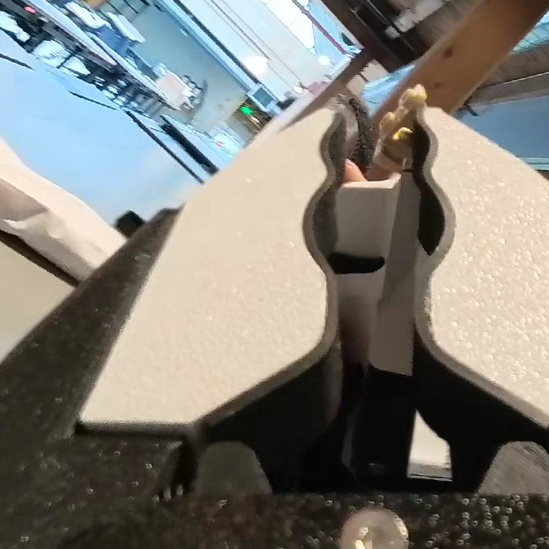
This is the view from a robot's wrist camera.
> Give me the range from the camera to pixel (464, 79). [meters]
Close to 1.596 m.
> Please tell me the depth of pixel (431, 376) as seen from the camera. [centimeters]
Around 7.2 cm.
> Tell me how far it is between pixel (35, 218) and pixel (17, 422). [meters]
It comes to 0.423 m.
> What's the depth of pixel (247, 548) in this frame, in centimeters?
The camera is 5.6 cm from pixel (247, 548).
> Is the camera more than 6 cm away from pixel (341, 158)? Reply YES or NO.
YES
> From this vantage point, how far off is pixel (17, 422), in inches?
2.9 in, roughly.
